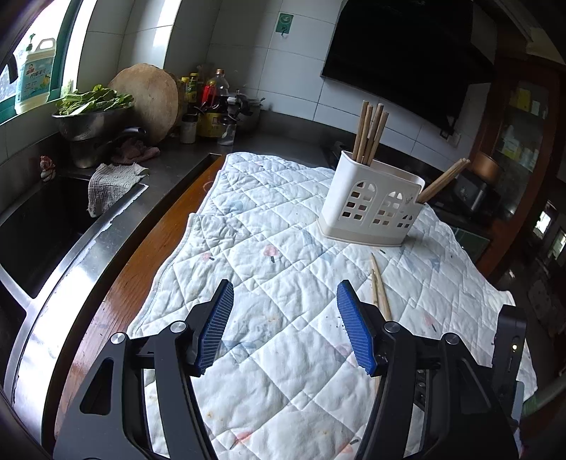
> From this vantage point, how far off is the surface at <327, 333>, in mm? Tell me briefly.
Somewhere near 224 mm.
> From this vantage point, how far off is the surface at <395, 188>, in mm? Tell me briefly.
Somewhere near 323 mm.
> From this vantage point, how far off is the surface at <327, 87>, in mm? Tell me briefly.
Somewhere near 967 mm.
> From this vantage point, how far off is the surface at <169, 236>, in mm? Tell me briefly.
Somewhere near 301 mm.
